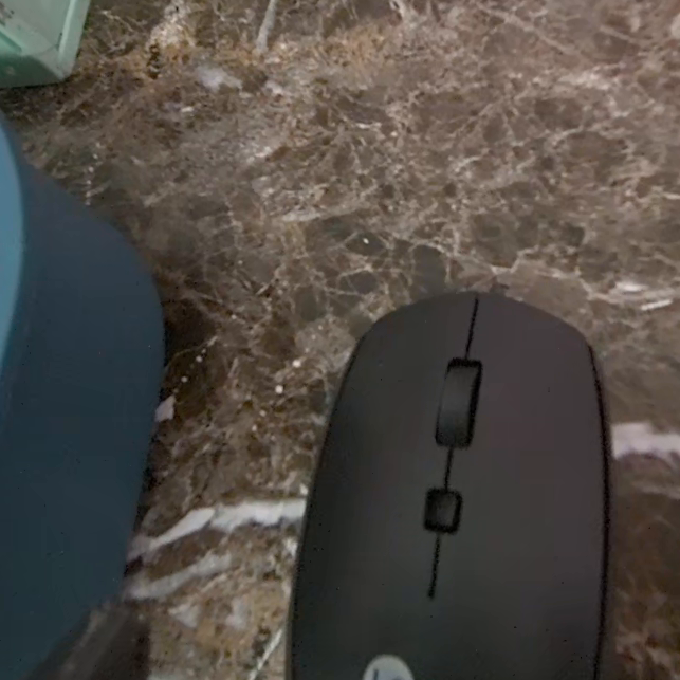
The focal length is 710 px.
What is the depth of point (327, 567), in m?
0.13
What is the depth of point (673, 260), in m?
0.16
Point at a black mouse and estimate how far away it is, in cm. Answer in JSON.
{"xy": [451, 673], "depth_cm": 11.5}
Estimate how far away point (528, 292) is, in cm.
16.2
